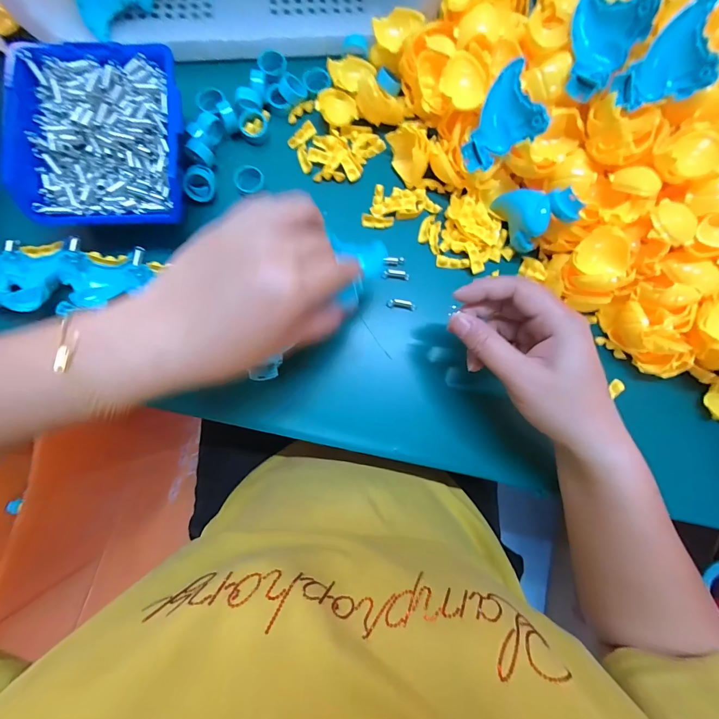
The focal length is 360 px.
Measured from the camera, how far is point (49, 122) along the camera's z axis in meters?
0.289

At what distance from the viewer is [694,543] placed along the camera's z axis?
0.604 metres

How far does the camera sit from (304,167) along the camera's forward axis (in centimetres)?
34.1

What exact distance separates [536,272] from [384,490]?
0.248 m

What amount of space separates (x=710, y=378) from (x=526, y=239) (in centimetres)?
20.6

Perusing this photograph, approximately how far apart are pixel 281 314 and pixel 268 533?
6.85 inches

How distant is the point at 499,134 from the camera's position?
30.7cm

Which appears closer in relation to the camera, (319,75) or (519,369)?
(519,369)

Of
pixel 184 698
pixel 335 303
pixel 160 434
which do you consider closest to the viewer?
pixel 184 698

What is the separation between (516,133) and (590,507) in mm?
306

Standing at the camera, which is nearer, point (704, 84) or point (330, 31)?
point (704, 84)

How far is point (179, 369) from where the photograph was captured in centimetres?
18.9

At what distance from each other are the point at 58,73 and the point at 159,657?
40.5 centimetres

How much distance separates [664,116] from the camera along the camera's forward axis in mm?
288

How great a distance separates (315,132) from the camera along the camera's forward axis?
1.137ft

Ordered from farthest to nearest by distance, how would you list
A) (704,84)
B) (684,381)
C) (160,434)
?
(160,434) > (684,381) > (704,84)

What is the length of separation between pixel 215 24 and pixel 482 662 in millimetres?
541

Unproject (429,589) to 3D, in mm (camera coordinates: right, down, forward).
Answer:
(42, 139, 218)

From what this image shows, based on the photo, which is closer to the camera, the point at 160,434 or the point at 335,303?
the point at 335,303

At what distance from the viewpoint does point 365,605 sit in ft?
0.720

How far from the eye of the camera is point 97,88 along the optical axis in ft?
0.935

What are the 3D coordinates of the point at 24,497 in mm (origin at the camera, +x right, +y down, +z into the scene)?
(-325, 134, 349)

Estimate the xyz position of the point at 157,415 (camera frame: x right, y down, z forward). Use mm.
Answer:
(-313, 86, 557)
